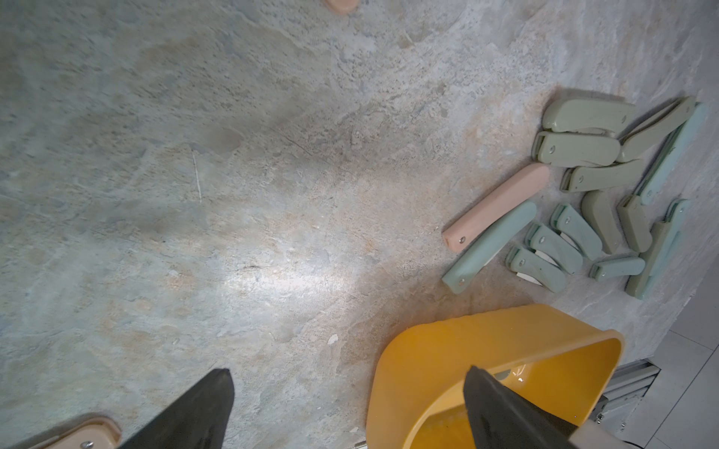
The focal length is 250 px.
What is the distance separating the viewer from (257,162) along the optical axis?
13.1cm

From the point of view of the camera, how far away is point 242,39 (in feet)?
0.369

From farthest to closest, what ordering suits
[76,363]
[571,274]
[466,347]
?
[571,274] → [466,347] → [76,363]

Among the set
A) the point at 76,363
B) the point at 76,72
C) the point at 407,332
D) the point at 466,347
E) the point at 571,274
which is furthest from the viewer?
the point at 571,274

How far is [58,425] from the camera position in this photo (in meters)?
0.140

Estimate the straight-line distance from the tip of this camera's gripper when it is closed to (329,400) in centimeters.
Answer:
14.1

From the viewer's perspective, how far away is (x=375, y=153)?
153 millimetres

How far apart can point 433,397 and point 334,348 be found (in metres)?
0.075

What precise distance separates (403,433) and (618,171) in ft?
0.933

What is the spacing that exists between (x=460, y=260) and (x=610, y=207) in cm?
19.9

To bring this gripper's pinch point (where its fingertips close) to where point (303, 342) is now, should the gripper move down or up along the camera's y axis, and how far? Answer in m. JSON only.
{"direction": "down", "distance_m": 0.022}

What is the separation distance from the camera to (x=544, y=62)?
17.3 centimetres

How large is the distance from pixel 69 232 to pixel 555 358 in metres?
0.415

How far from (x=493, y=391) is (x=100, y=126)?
0.574ft

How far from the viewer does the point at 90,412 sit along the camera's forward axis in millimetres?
143

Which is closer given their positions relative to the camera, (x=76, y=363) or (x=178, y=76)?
(x=178, y=76)

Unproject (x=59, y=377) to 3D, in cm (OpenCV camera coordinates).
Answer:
(-15.2, 7.0, 13.0)

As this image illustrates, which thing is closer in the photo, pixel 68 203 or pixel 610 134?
pixel 68 203

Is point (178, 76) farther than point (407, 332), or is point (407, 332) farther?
point (407, 332)

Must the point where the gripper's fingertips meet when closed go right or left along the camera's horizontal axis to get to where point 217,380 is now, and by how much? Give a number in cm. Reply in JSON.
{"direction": "left", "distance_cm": 4.5}

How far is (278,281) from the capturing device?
0.158 m

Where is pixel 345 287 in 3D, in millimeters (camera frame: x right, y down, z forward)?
(-4, 35, 178)

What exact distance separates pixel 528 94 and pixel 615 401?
24.07 inches

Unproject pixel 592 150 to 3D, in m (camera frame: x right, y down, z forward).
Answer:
(0.202, -0.065, 0.209)

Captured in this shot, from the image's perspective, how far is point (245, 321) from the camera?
6.24 inches

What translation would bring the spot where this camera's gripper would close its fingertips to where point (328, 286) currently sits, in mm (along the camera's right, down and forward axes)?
(-15, -17, 77)

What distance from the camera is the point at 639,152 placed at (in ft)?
0.767
